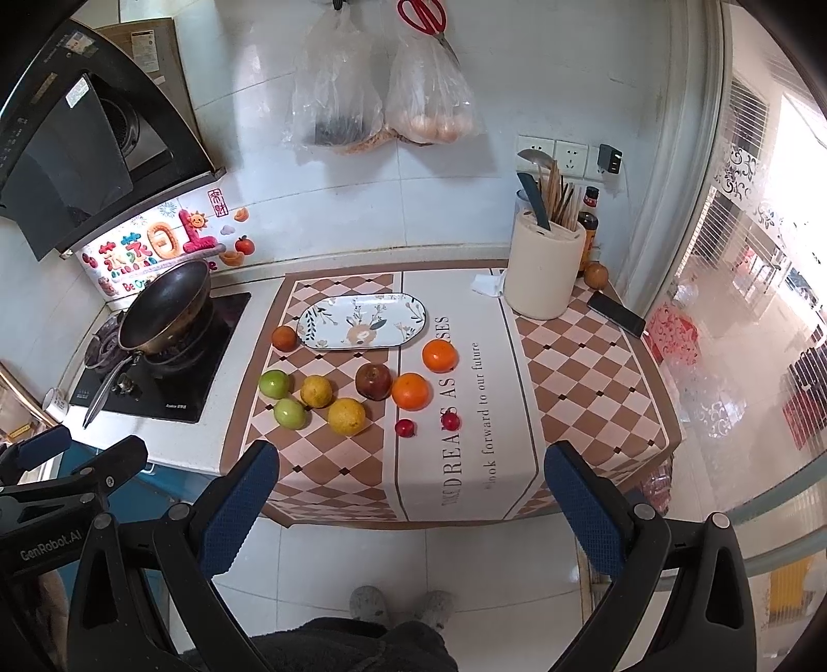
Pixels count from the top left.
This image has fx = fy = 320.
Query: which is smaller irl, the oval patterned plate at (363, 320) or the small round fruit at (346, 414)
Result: The small round fruit.
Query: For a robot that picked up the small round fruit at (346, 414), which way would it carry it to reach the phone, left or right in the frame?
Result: Right.
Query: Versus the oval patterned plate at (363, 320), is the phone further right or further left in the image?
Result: Right.
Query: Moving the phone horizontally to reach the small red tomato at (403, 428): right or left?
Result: Left.
